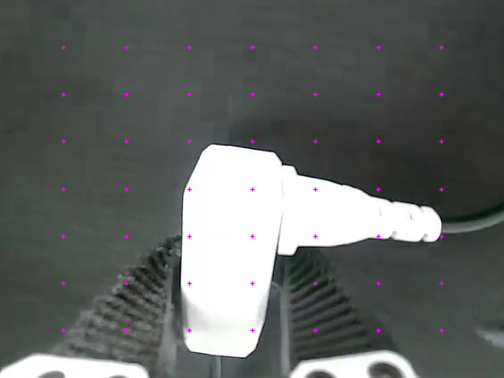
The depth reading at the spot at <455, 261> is 13.1 centimetres.
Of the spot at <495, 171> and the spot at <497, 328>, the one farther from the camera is the spot at <497, 328>.
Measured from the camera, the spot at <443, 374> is 15.6 centimetres away.
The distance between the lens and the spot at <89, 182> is 12.4 centimetres.
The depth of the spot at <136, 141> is 11.7 centimetres.
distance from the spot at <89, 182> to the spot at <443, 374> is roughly 14.7 centimetres
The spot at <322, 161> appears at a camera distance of 11.7 centimetres.
